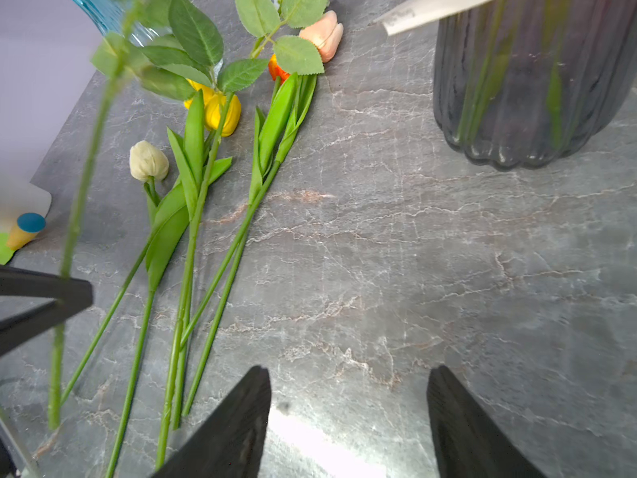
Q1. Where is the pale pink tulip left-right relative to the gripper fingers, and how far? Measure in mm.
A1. left 24 mm

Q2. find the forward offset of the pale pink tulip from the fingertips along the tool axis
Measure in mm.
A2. 251 mm

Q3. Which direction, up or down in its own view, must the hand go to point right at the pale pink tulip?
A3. up

